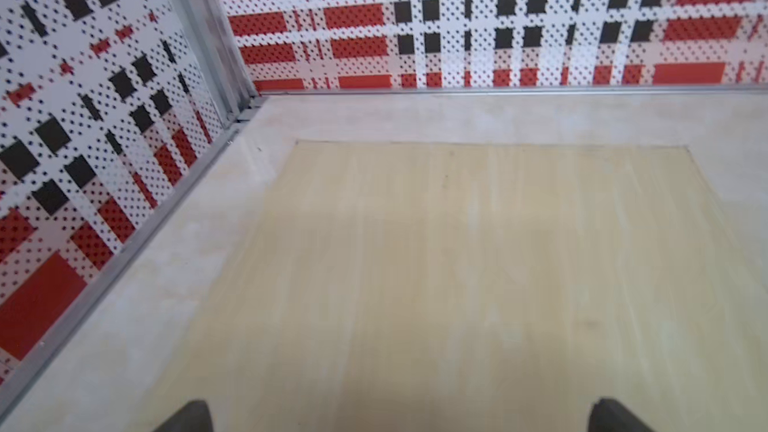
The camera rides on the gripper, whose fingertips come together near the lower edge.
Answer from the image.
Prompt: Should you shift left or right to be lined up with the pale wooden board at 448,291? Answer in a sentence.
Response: To reach the pale wooden board at 448,291, the hand has to go right.

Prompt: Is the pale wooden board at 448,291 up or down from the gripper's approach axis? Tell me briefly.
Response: Shift down.

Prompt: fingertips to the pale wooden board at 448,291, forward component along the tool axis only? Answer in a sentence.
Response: Along the tool axis, the pale wooden board at 448,291 sits beyond the tool tip by 0.122 m.

